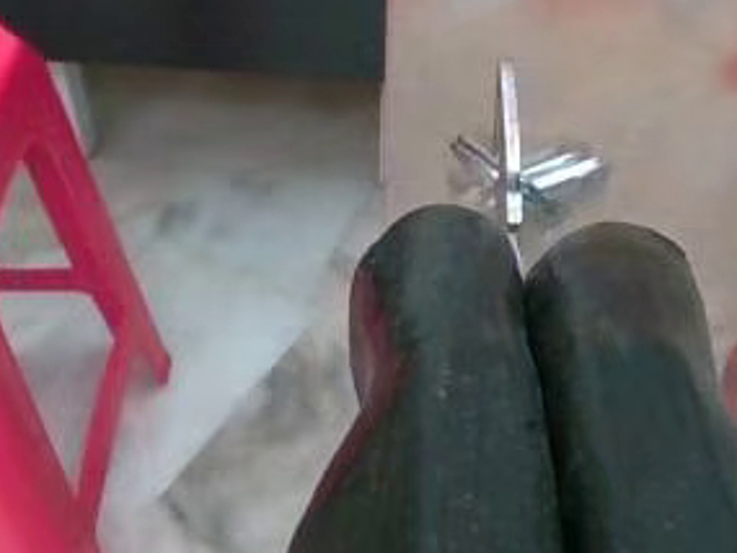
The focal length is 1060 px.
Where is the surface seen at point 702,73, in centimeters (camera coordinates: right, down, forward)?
(9.5, -5.8, 29.2)

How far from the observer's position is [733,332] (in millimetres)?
361

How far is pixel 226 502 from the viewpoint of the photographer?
95.0cm

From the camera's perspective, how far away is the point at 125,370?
3.096 feet

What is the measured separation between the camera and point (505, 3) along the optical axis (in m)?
0.281

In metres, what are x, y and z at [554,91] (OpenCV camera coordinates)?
(0.054, -0.053, 0.299)

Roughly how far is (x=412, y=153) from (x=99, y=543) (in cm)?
70.7

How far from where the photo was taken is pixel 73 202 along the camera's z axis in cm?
85.0

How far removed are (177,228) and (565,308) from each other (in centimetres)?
112.8

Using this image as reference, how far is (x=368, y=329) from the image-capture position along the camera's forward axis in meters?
0.086

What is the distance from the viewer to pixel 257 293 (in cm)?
111.8

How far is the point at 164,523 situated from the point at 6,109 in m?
0.406

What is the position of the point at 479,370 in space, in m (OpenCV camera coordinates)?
(0.008, 0.007, 0.072)

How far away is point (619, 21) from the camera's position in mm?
283

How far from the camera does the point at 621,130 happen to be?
1.007 ft

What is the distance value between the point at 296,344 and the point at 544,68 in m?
0.798
